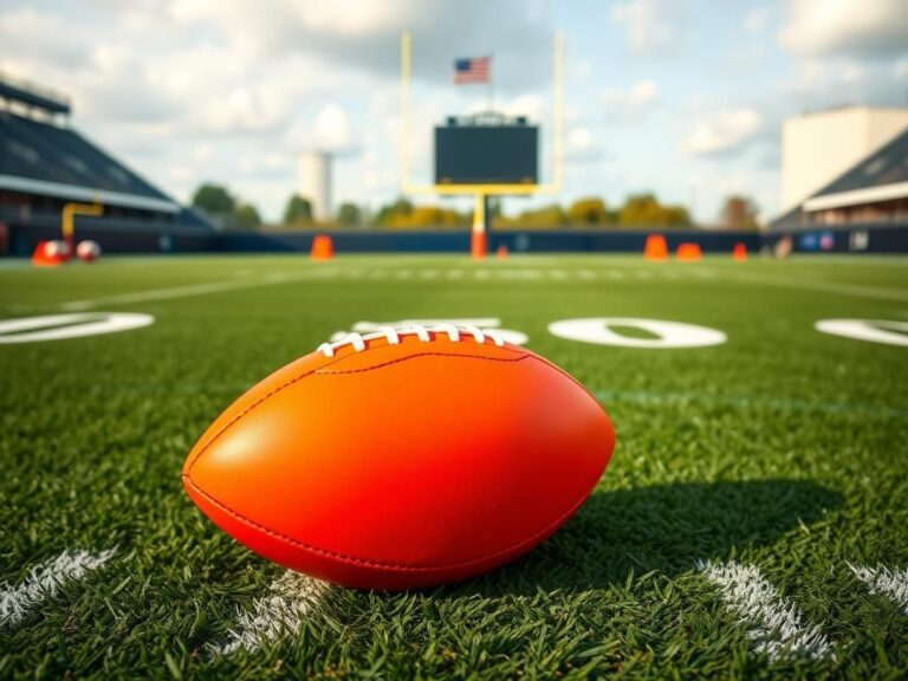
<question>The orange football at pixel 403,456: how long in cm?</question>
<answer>Approximately 27.5 centimetres</answer>
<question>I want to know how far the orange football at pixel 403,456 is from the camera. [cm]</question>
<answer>Approximately 58.4 centimetres</answer>
